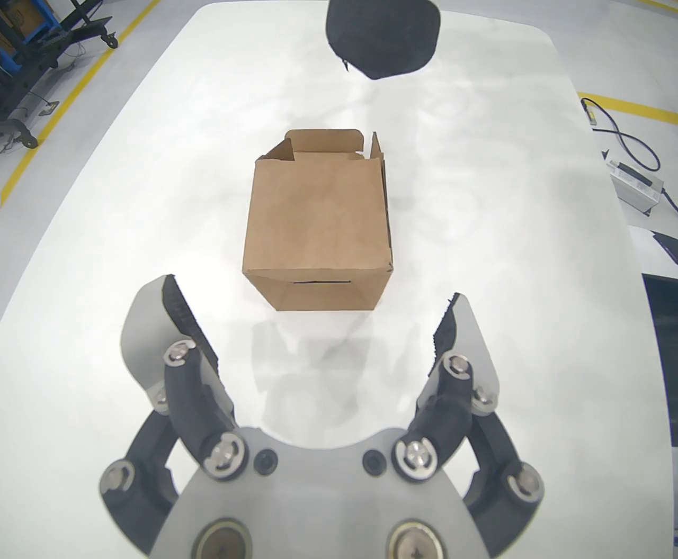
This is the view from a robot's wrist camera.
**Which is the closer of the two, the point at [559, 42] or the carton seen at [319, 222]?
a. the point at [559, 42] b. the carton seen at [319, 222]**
b

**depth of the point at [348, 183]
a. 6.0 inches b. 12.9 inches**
a

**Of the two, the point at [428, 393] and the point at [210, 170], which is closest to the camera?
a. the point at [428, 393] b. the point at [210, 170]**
a

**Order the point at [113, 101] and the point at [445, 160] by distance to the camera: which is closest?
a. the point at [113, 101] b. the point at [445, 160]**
b

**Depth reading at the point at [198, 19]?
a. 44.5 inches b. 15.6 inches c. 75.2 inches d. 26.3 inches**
b

